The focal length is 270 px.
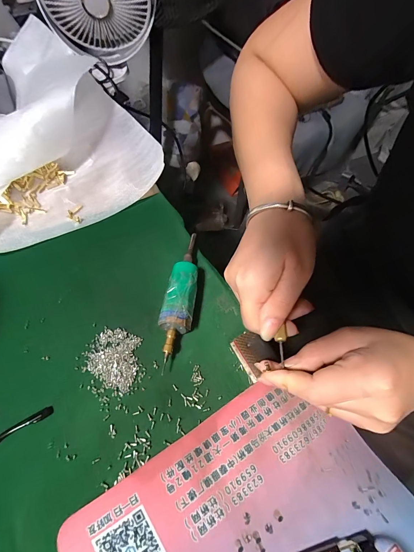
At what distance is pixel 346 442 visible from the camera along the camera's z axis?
0.217 m

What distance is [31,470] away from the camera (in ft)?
0.566

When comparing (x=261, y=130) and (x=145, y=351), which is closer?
(x=145, y=351)

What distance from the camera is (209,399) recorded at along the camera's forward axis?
219mm

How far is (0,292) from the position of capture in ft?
0.775

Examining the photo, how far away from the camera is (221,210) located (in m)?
1.353

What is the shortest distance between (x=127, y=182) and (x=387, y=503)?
0.383m

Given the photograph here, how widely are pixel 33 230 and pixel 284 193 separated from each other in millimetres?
256

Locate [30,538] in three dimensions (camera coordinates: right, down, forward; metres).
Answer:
(-0.119, 0.178, 0.153)

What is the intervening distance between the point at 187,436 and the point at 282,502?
0.263 feet

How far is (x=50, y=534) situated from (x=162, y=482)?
82mm

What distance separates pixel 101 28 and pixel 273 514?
2.093 feet

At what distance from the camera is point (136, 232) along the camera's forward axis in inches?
12.08

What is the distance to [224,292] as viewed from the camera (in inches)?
10.95

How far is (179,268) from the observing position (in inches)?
10.18

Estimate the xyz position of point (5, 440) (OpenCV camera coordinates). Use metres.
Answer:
(-0.152, 0.125, 0.177)

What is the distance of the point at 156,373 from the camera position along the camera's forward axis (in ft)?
0.736

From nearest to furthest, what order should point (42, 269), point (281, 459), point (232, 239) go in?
1. point (281, 459)
2. point (42, 269)
3. point (232, 239)

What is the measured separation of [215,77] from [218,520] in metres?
1.218

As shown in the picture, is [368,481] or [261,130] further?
[261,130]

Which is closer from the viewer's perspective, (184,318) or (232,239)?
(184,318)

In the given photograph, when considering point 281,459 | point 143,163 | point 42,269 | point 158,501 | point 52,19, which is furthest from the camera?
point 52,19

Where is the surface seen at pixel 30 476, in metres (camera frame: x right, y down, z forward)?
(-0.129, 0.148, 0.171)
